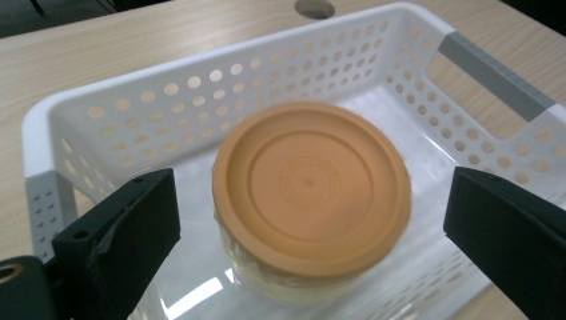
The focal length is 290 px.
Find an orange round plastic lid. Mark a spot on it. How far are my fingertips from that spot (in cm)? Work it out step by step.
Where the fingertips would meet: at (307, 179), depth ≈ 11.4 cm
Orange round plastic lid: at (311, 184), depth ≈ 12.0 cm
Ahead = object depth − fingertip depth = 12.0 − 11.4 = 0.6 cm
Right of the fingertips ≈ 0.2 cm
Down from the fingertips ≈ 0.3 cm
Total distance = √(ahead² + right² + down²) = √(0.6² + 0.2² + 0.3²) = 0.7 cm
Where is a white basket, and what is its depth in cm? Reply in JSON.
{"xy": [148, 120], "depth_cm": 17.7}
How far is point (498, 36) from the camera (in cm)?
34.5
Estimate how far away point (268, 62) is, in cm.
19.3
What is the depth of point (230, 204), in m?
0.104
